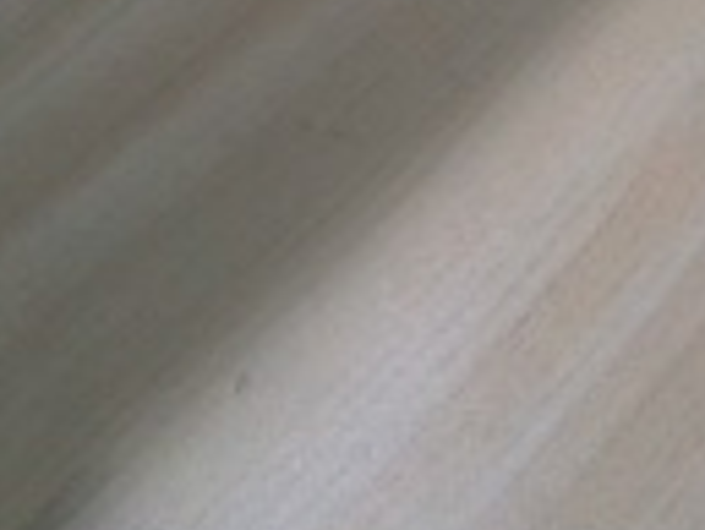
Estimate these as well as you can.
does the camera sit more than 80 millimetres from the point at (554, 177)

Yes

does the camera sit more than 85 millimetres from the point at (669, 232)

Yes

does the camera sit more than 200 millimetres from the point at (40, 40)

No

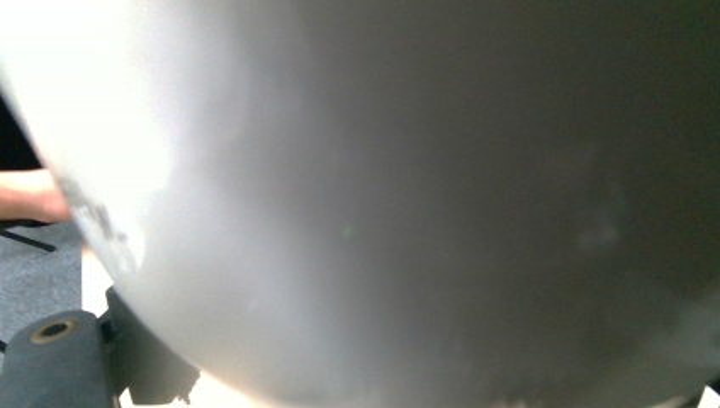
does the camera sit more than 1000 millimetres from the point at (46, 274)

Yes

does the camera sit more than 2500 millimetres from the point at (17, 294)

No

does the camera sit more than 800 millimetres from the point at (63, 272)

Yes

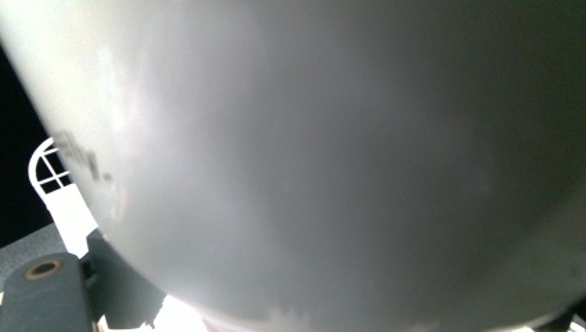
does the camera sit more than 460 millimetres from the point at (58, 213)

No

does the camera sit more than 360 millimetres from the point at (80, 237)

No

